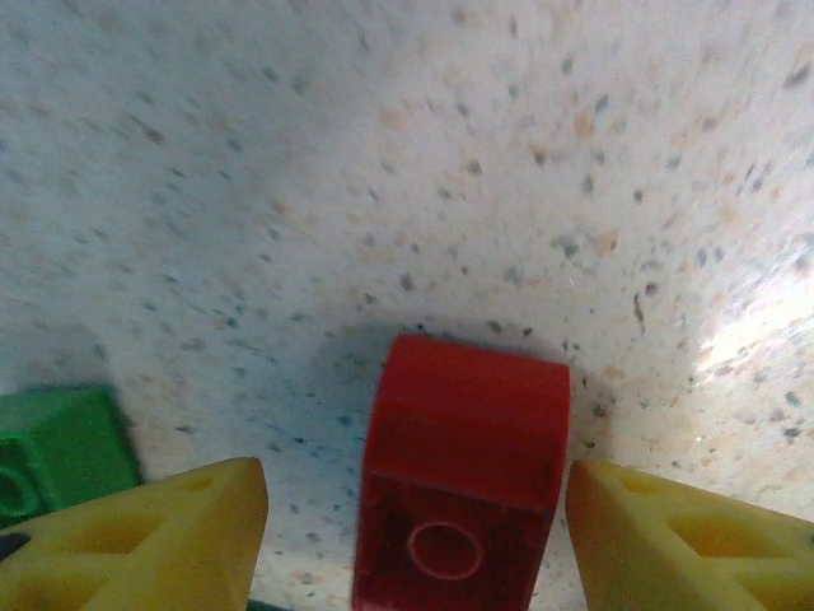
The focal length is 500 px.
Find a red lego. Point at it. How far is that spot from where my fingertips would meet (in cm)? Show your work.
Where the fingertips would meet: at (413, 486), depth ~ 9.3 cm
Red lego: at (464, 479), depth ~ 8.1 cm
Forward = object depth - fingertip depth = 8.1 - 9.3 = -1.2 cm
Right of the fingertips ~ 0.8 cm
Down from the fingertips ~ -0.6 cm
Straight-line distance = sqrt(forward**2 + right**2 + down**2) = sqrt((-1.2)**2 + 0.8**2 + (-0.6)**2) = 1.6 cm
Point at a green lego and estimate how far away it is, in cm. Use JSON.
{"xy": [57, 446], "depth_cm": 10.5}
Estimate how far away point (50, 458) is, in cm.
10.3
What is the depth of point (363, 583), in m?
0.093
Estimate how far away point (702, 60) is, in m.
0.072
